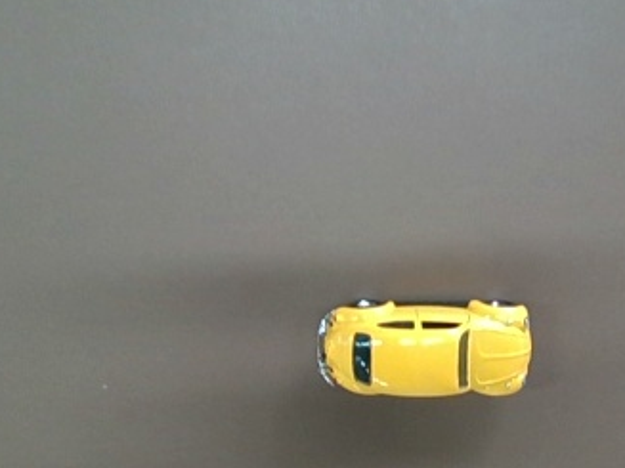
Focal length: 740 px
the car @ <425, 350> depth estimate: 0.356m
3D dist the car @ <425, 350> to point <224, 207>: 0.126m
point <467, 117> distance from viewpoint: 0.372m
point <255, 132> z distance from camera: 0.382m
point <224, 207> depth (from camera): 0.389m
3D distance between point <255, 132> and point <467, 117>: 0.108m
